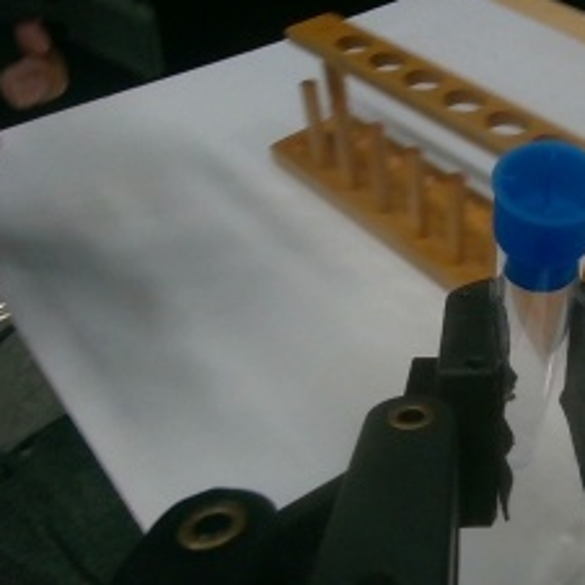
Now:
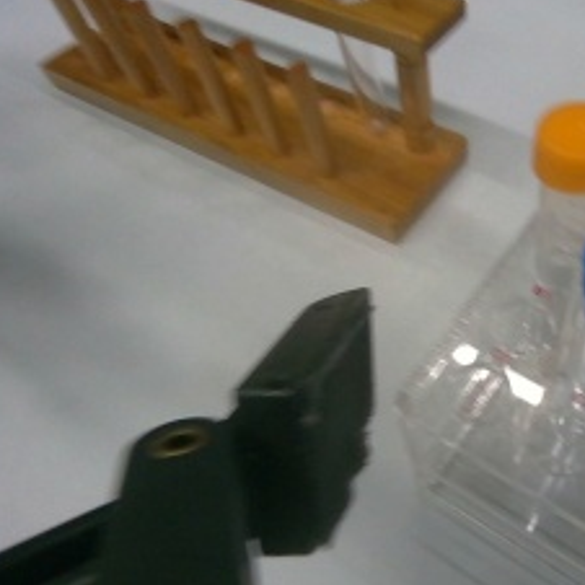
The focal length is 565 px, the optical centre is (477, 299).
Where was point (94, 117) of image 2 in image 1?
[300, 194]
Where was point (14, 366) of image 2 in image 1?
[213, 400]
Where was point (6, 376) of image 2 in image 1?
[206, 407]
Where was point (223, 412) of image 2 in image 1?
hidden
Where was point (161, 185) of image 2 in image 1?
[348, 264]
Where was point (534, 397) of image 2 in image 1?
out of view
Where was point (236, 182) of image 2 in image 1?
[410, 275]
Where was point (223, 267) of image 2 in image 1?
[390, 350]
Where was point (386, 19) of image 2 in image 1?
hidden
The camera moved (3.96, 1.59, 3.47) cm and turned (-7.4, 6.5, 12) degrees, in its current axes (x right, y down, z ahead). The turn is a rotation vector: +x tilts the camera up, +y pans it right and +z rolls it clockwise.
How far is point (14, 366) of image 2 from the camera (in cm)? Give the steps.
In image 1: (213, 400)
Lens distortion: too large to triangulate
Depth by eye: about 22.5 cm
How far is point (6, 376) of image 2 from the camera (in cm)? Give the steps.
In image 1: (206, 407)
Lens distortion: too large to triangulate
Depth by eye: about 22.3 cm
